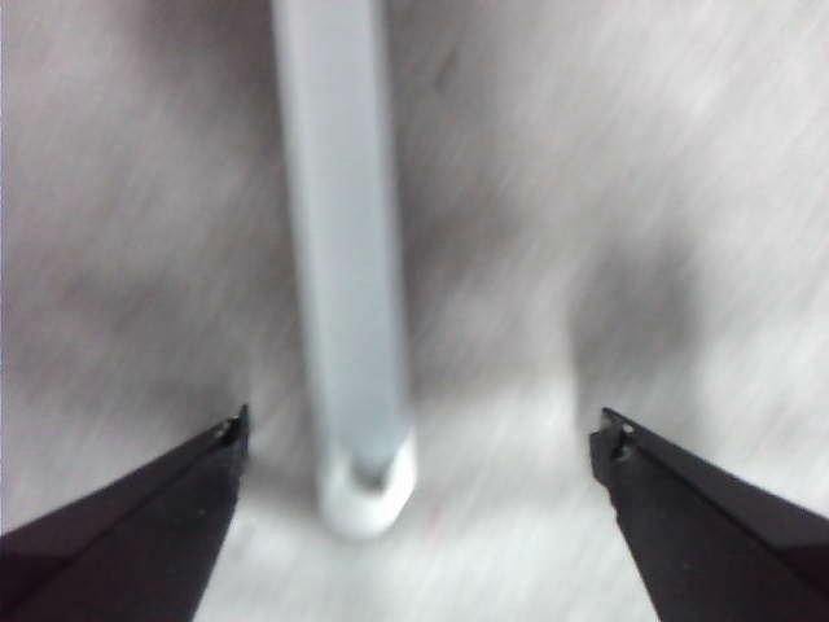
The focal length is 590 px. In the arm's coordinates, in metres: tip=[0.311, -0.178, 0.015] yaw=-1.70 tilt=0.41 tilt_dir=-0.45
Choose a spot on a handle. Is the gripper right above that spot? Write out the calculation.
Handle: at (343, 259)
Where the gripper would land: (420, 426)
Offset right in the picture ≈ -0.018 m
Offset up in the picture ≈ 0.039 m
Picture right, in the arm's axes = (cos(yaw), sin(yaw)) = (cos(-1.70), sin(-1.70)) = (-0.129, -0.992)
Picture up, in the arm's axes = (-sin(yaw), cos(yaw)) = (0.992, -0.129)
Move = offset right · picture right + offset up · picture up = -0.018 · (-0.129, -0.992) + 0.039 · (0.992, -0.129) = (0.041, 0.013) m
Target = tip + move = (0.311, -0.178) + (0.041, 0.013) = (0.352, -0.165) m
Length of the move = √(0.041² + 0.013²) = 0.043 m
Lined up (within 0.02 m)? 0.043 ≥ 0.02, so no
